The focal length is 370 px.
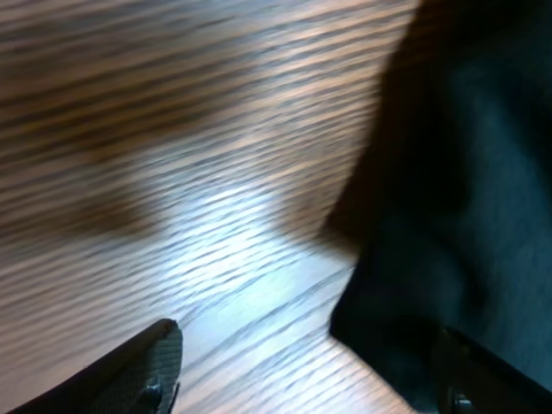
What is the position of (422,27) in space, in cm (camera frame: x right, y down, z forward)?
(4.5, -5.5, 11.0)

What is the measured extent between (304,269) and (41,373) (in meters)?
0.09

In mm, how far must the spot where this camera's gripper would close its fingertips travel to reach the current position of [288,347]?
61

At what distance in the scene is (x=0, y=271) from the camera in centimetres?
10.8

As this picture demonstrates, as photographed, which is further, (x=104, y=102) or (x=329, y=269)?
(x=329, y=269)

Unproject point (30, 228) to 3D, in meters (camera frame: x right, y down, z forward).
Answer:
(-0.065, 0.006, 0.106)

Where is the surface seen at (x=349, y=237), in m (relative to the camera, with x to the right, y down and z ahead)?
(0.027, 0.011, 0.136)

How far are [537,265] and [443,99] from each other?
50 mm

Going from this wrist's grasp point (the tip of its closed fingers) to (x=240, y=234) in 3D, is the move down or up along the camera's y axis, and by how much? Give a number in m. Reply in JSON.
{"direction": "up", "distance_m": 0.025}

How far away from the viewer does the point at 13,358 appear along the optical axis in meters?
0.12

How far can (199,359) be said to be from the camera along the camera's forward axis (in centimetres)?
14.1

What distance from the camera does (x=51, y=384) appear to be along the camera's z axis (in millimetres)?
128

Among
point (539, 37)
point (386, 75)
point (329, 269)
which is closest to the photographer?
point (539, 37)

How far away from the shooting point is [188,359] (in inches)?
5.49

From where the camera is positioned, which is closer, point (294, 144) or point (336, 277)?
point (294, 144)

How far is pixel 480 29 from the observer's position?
101 millimetres

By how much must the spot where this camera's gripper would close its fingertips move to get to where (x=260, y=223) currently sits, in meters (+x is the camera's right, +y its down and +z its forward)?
(-0.013, -0.029, 0.029)

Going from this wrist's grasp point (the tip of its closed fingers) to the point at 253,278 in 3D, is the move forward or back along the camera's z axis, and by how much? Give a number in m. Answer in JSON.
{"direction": "forward", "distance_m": 0.037}

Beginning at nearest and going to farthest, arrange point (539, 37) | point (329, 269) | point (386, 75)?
point (539, 37) < point (386, 75) < point (329, 269)

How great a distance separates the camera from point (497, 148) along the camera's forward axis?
0.295 feet

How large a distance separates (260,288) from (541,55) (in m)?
0.11

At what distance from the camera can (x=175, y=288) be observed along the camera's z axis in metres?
0.12

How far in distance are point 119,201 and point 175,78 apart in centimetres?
3.8

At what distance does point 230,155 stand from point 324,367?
10.6 cm

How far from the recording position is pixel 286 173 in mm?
119

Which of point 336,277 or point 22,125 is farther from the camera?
point 336,277

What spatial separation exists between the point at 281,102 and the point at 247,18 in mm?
23
